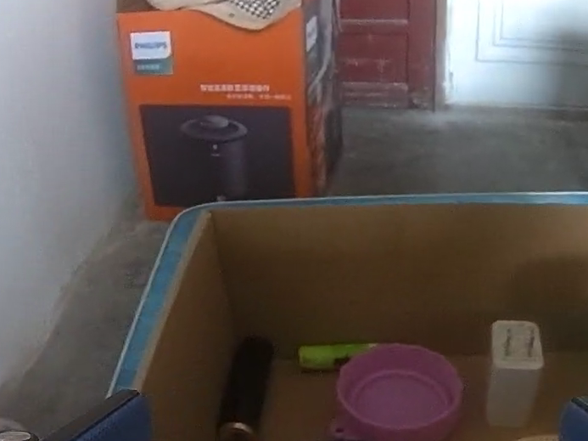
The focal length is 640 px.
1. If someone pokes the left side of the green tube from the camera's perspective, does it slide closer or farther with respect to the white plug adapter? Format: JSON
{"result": "closer"}
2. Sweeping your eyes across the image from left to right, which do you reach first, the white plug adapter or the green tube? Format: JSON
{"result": "the green tube"}
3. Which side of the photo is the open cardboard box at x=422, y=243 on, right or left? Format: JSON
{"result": "right"}
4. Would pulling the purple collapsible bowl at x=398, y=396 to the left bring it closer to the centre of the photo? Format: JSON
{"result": "yes"}
